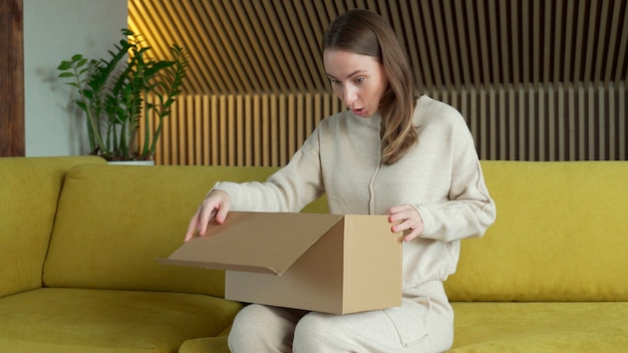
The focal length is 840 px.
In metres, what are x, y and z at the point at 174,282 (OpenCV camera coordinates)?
(-0.39, 0.30, 2.36)

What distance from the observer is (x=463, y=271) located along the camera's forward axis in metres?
2.18

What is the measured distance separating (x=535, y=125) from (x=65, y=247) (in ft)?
15.8

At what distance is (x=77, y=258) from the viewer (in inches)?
96.5

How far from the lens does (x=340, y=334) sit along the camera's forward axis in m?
1.49

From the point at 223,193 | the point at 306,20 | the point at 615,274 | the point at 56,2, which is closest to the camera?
the point at 223,193

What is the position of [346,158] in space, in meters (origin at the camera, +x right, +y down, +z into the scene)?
(0.07, -0.04, 1.91)

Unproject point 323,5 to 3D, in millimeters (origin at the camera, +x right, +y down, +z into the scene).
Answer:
(72, -1294, 6359)

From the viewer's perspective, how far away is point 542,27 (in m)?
6.24

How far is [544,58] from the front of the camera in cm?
632

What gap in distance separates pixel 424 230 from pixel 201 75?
575 centimetres

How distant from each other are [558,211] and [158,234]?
110 cm

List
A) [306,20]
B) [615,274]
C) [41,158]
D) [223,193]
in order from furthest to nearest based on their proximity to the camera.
[306,20]
[41,158]
[615,274]
[223,193]

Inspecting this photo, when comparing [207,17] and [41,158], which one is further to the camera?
[207,17]

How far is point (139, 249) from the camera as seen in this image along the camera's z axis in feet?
7.88

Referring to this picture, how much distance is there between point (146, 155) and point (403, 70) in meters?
4.57

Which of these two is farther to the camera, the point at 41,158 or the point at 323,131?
the point at 41,158

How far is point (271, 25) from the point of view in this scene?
262 inches

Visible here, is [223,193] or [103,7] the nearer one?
[223,193]

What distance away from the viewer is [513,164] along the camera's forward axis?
7.44 feet

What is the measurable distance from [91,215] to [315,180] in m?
0.83

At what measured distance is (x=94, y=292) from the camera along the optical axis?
2.37 meters

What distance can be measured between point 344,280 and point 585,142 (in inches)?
214
